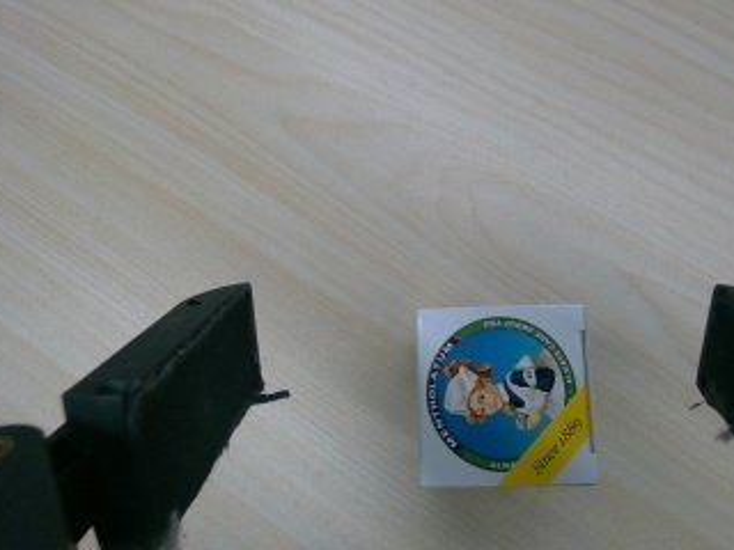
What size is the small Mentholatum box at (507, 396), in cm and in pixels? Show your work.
Physical size ≈ 4.3 cm
Opposite edges: (505, 308), (509, 484)
Size in the image = √((509 - 505)² + (484 - 308)²) = 176 px
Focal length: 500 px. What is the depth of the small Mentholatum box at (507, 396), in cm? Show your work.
Depth = focal length × physical size / size in the image = 500 × 4.3 / 176 = 12.2 cm
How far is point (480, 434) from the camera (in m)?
0.122
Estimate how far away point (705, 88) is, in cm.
21.4
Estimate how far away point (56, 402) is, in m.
0.192
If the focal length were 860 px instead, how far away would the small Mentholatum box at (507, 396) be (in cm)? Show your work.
Depth = focal length × physical size / size in the image = 860 × 4.3 / 176 = 21.0 cm
